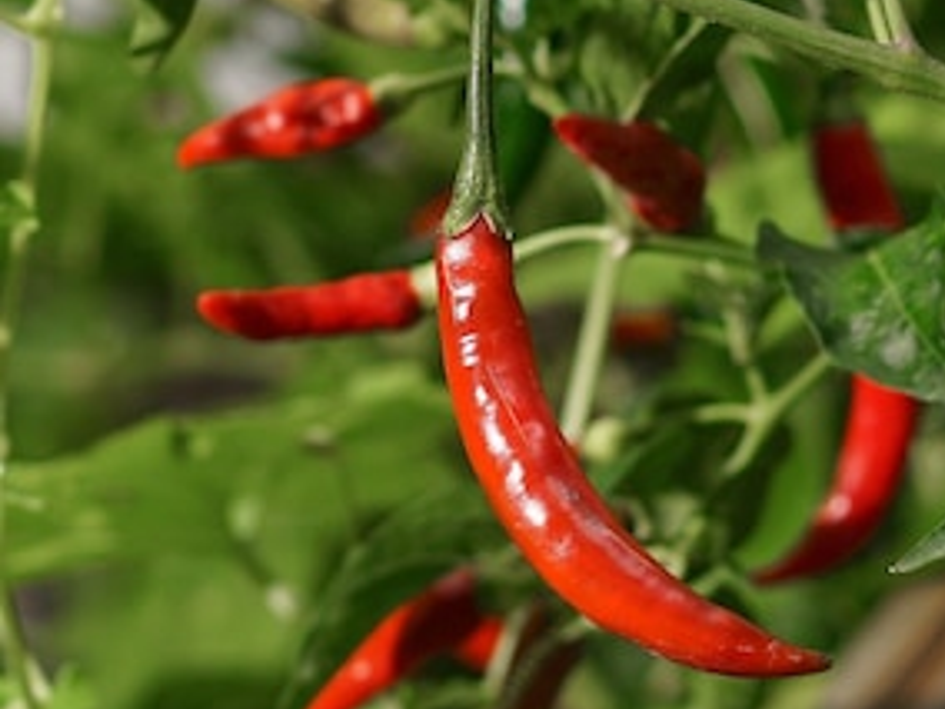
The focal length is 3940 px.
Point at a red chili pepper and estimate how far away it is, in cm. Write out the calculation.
Pixel: (866, 397)
Opposite edges: (843, 564), (860, 121)
Span in pixels = √((860 − 843)² + (564 − 121)²) = 443 px
Real span ≈ 6.4 cm
Depth = focal length × real span / span in pixels = 3940 × 6.4 / 443 = 56.9 cm
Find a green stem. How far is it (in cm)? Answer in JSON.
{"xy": [480, 98], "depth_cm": 44.3}
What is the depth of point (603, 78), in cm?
51.9
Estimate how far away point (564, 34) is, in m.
0.530
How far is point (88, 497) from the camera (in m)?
0.611
